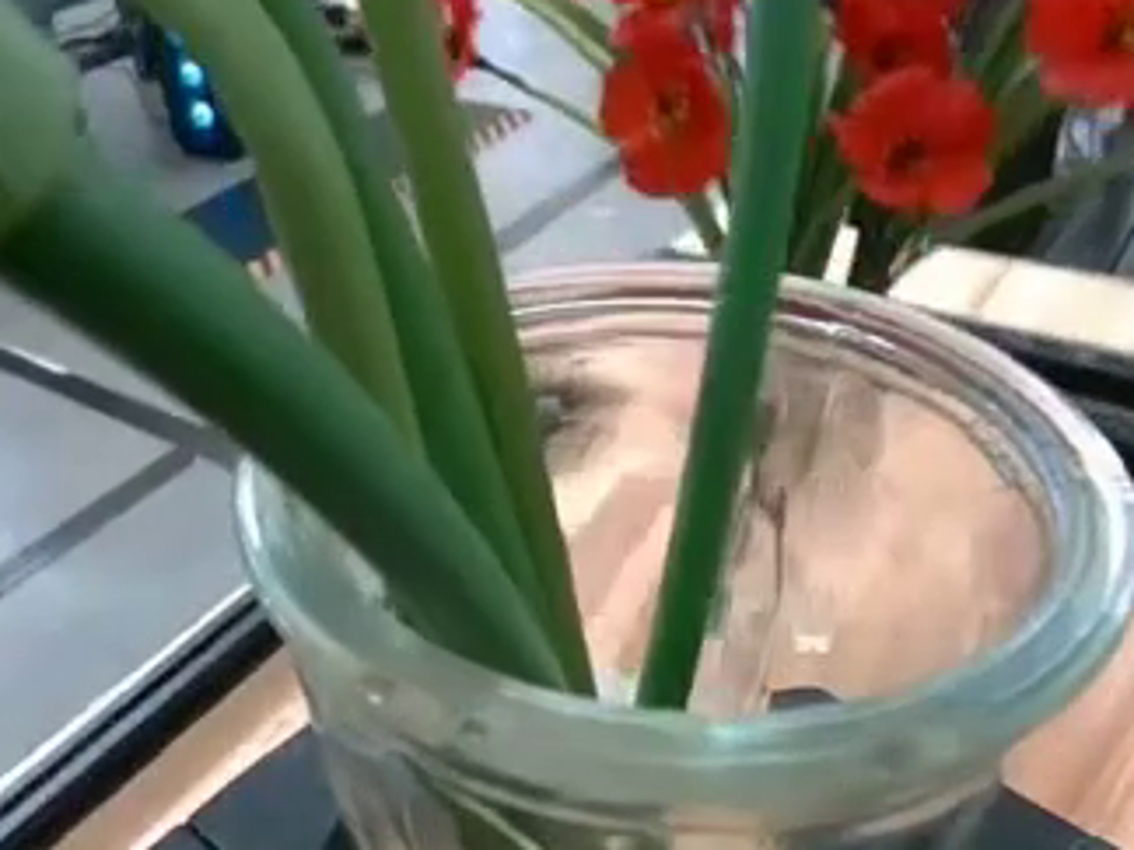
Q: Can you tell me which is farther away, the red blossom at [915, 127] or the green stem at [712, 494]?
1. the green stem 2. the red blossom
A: 2.
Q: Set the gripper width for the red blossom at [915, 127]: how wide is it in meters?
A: 0.031 metres.
